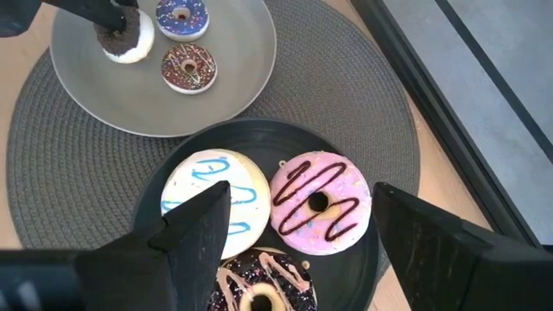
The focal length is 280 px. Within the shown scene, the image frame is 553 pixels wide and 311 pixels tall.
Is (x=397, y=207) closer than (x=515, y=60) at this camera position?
Yes

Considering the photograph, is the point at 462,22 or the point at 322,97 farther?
the point at 462,22

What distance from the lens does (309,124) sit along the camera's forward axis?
274 mm

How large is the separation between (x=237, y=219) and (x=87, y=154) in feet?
0.48

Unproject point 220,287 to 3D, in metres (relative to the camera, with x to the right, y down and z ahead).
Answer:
(-0.039, 0.092, 0.195)

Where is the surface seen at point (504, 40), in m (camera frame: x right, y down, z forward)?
(1.132, -0.577, 1.370)

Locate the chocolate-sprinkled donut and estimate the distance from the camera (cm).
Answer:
(260, 289), 19.8 cm

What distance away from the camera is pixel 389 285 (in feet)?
0.82

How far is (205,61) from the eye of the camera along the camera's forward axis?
25.4cm

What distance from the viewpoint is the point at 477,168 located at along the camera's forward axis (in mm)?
280

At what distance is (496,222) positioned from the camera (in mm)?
276

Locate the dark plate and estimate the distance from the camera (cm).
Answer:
[367, 260], 23.4 cm

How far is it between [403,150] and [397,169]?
2.3cm

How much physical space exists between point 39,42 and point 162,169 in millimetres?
173

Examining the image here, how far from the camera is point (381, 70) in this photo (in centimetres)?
30.5

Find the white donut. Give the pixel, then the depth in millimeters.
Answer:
(245,185), 206 millimeters

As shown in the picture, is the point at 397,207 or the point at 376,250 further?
the point at 376,250

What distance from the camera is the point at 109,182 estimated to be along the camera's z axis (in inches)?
9.16

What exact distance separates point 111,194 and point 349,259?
20.7 centimetres

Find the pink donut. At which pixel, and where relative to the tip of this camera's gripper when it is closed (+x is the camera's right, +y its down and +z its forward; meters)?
[320,203], offset (0.026, 0.020, 0.119)

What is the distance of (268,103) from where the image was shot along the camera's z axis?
273 millimetres

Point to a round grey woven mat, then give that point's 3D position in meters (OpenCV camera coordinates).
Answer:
(363, 104), at (0.091, -0.054, 0.289)
